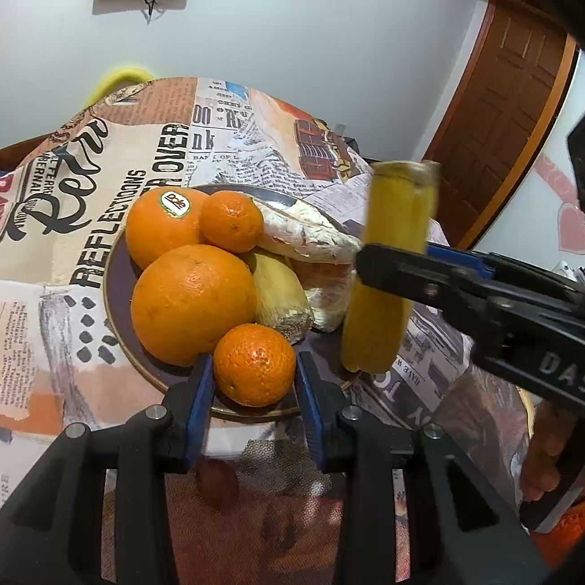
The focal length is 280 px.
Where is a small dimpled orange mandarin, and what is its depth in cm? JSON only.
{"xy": [254, 360], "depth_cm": 10.5}
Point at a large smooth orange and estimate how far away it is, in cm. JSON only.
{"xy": [199, 291], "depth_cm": 11.3}
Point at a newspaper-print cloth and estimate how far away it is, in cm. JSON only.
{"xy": [24, 275], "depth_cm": 14.6}
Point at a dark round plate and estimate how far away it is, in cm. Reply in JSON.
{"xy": [121, 271], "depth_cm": 16.1}
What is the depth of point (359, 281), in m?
0.122
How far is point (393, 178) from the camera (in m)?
0.101
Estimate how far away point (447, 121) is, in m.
1.403
